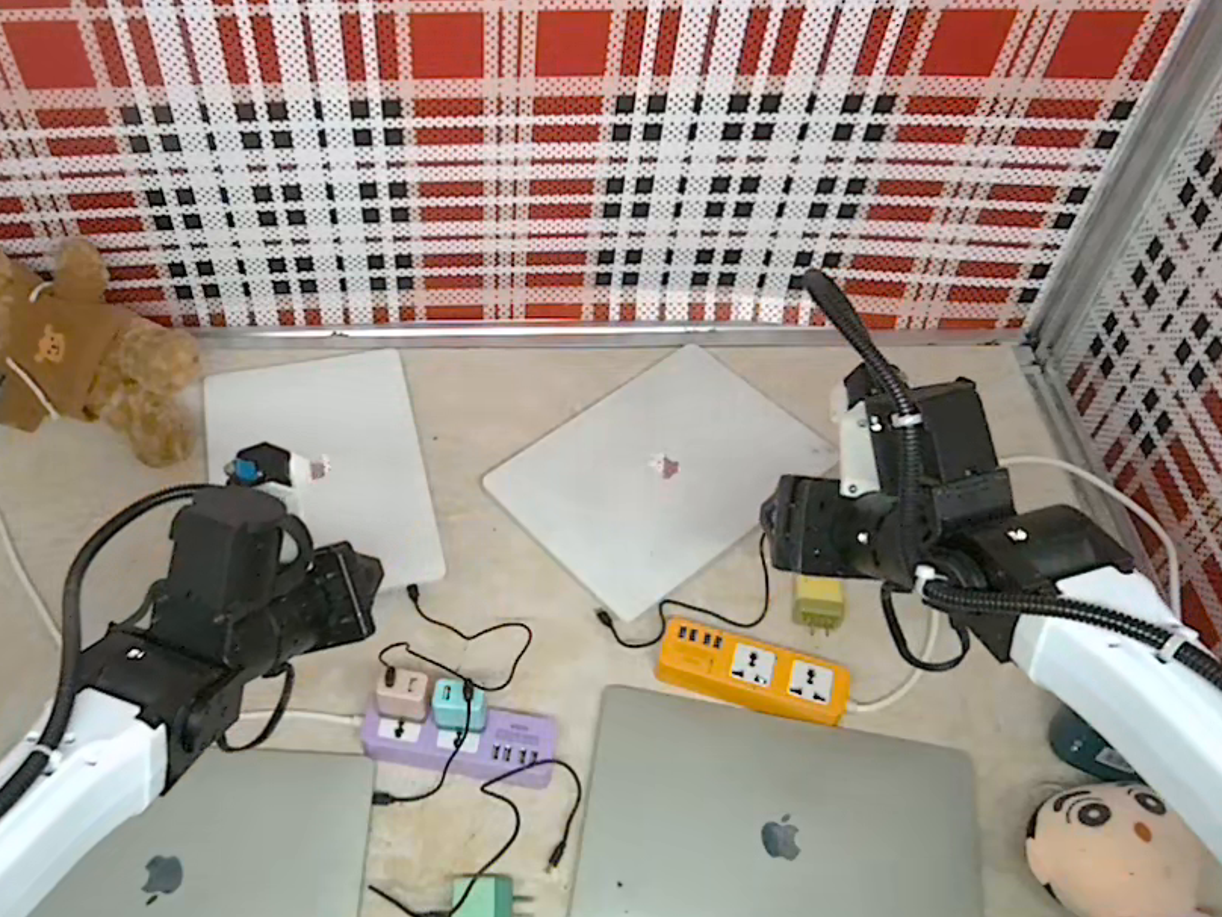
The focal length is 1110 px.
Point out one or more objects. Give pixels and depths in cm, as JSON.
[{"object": "green charger adapter", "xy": [490, 905], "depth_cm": 82.8}, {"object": "black charger cable", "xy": [499, 781], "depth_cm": 87.9}, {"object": "silver apple laptop", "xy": [790, 851], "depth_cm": 86.2}, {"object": "brown teddy bear", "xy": [56, 344], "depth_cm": 111.7}, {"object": "purple power strip", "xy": [507, 745], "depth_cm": 90.2}]
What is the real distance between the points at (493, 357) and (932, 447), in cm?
64.0
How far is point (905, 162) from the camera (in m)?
1.124
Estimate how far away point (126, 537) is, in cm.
73.1
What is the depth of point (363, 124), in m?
1.080
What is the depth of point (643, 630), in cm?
100.4
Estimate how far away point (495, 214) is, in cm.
117.7
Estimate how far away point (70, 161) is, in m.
1.100
